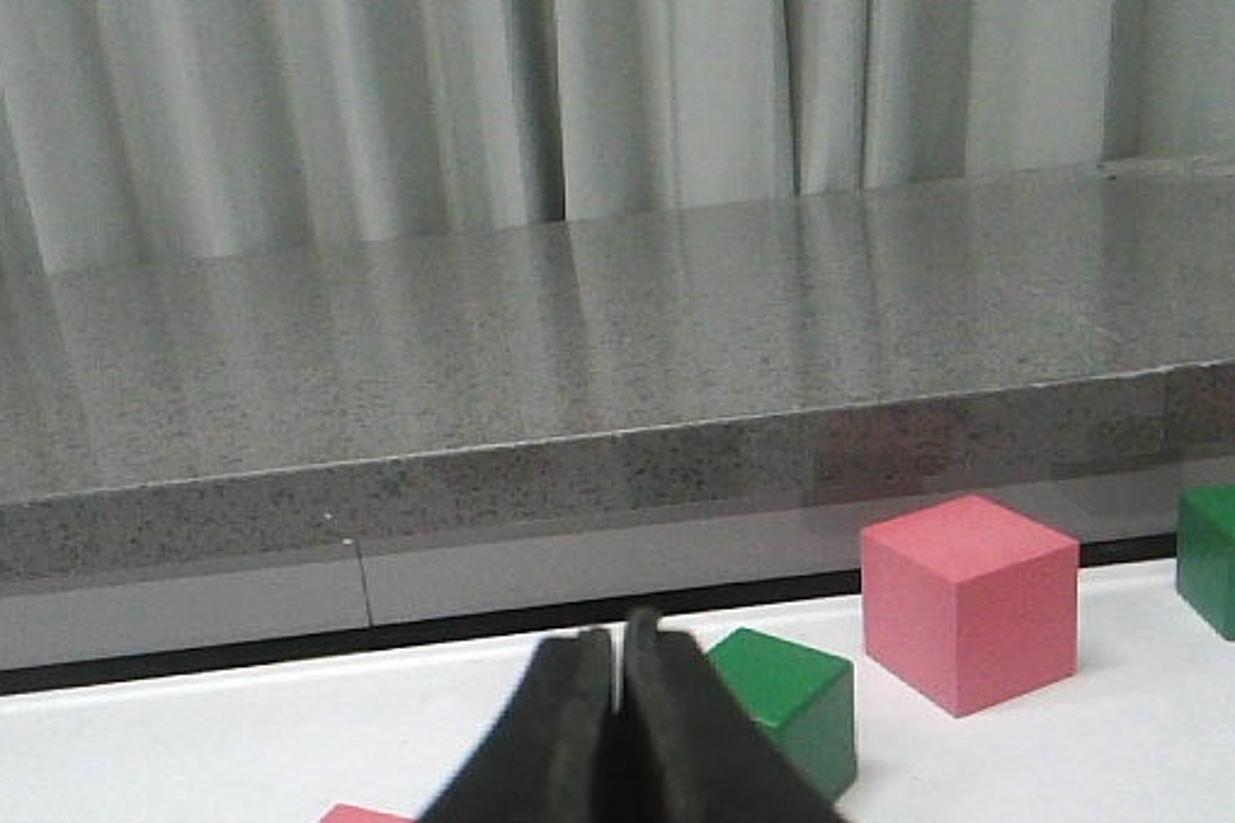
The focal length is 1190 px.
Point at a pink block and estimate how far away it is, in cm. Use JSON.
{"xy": [969, 583], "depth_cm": 44.9}
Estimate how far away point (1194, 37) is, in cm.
116.0
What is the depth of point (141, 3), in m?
1.066
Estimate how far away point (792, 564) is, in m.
0.562
